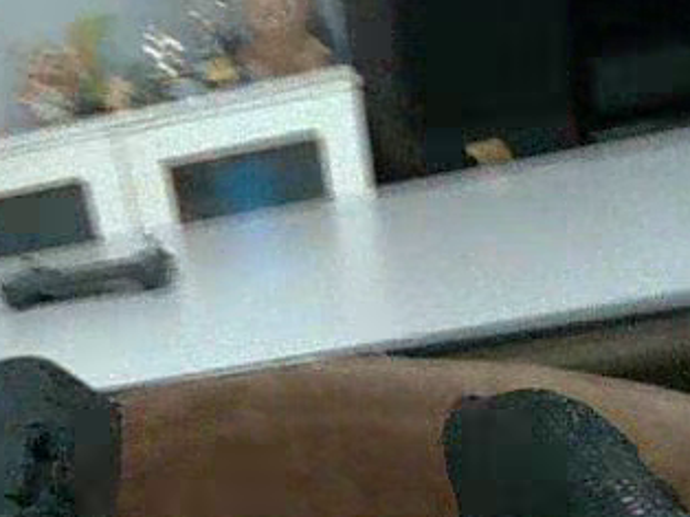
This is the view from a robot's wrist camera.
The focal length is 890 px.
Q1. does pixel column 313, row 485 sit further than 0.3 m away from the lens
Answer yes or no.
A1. Yes.

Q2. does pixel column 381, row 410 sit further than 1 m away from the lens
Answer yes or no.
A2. No.

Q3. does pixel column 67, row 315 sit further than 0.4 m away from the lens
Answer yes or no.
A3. Yes.

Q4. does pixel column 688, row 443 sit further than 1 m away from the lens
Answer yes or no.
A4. No.

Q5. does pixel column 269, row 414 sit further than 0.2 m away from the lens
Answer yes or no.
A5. Yes.

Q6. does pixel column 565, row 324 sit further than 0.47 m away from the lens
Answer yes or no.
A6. Yes.

